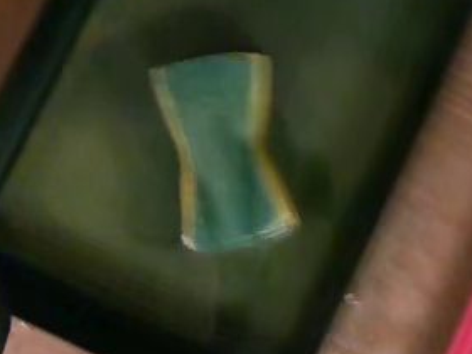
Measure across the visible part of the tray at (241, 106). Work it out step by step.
True size ≈ 19.6 cm
Endpoints: (43, 10), (394, 180)
Size in pixels = √((394 - 43)² + (180 - 10)²) = 390 px
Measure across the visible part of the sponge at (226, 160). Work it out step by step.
True size ≈ 9.4 cm
Endpoints: (208, 55), (241, 246)
Size in pixels = √((241 - 208)² + (246 - 55)²) = 194 px
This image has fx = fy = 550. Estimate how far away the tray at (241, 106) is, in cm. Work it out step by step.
Depth = focal length · true size / size in pixels = 550 · 19.6 / 390 = 27.6 cm
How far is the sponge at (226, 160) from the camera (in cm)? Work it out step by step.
Depth = focal length · true size / size in pixels = 550 · 9.4 / 194 = 26.6 cm
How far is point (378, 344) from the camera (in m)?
0.292
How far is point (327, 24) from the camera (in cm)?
29.7
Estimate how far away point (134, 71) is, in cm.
29.2
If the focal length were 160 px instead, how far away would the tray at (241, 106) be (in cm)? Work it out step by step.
Depth = focal length · true size / size in pixels = 160 · 19.6 / 390 = 8.0 cm
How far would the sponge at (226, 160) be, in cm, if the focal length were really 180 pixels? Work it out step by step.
Depth = focal length · true size / size in pixels = 180 · 9.4 / 194 = 8.7 cm
